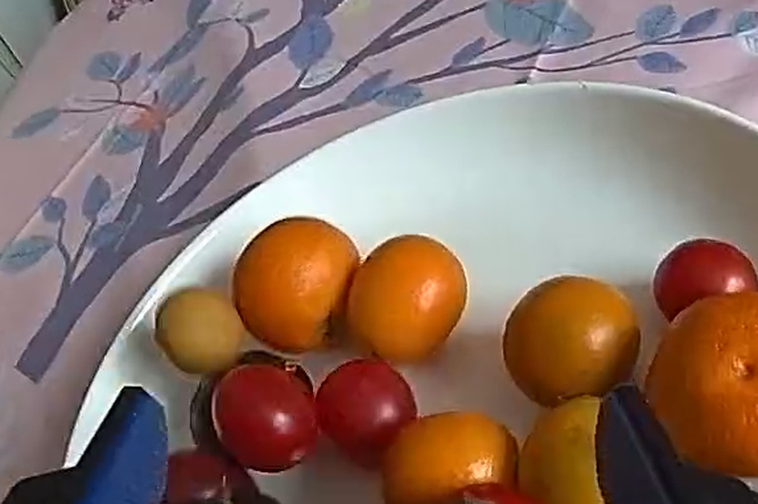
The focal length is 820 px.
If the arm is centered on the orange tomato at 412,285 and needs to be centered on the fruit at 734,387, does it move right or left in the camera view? Right
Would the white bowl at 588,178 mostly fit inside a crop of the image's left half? No
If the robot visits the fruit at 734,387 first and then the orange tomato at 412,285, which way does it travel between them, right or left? Left
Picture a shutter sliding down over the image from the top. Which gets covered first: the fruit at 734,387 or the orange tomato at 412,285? The orange tomato
